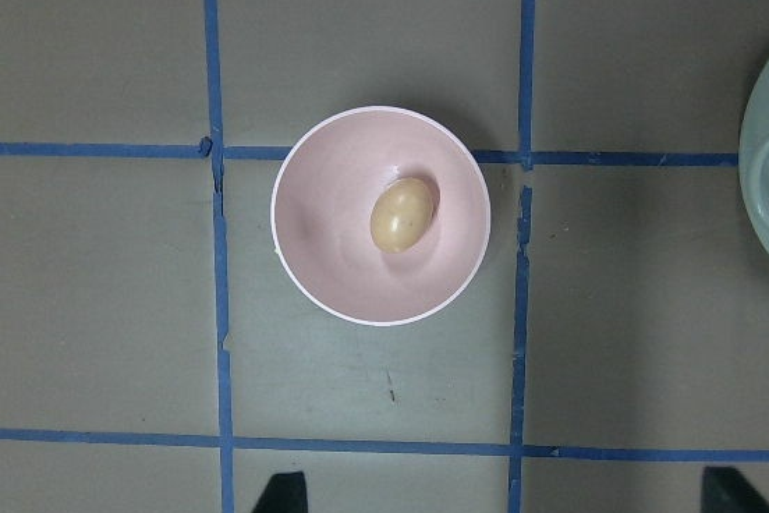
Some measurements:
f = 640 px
If the bowl near [322, 255] were set centered on the egg near [400, 215], would some of the egg near [400, 215] still show around it when seen from above?
No
Is the egg near [400, 215] less likely than the bowl near [322, 255] to fit entirely within the robot hand?
No
